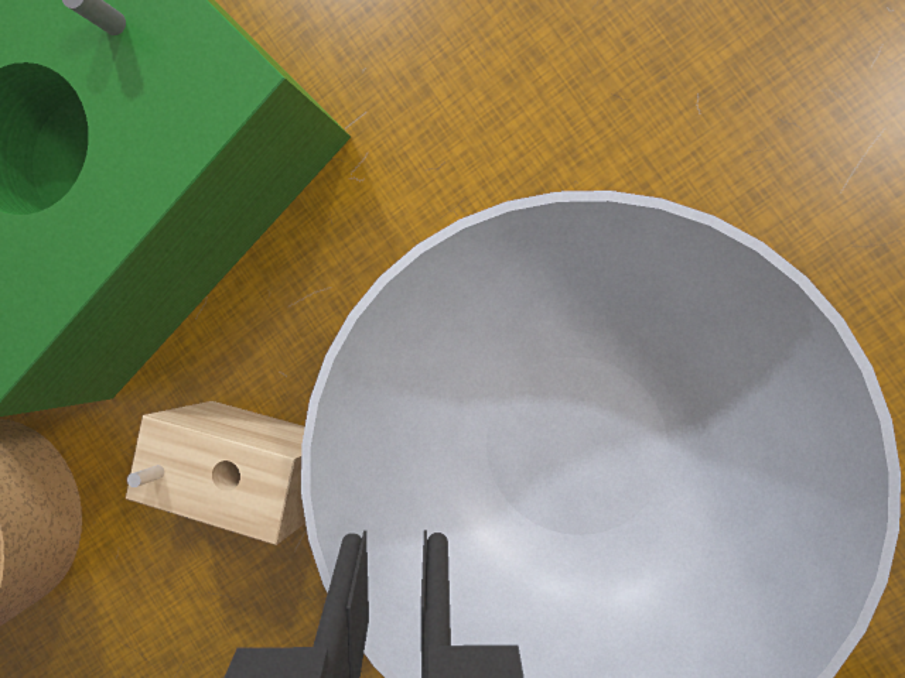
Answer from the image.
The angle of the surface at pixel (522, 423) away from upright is 90°.
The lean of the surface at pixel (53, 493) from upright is 6°.
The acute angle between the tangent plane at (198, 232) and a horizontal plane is 90°.
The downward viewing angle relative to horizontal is 80°.
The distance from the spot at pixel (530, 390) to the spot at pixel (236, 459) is 0.11 meters.
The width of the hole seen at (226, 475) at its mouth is 0.01 meters.
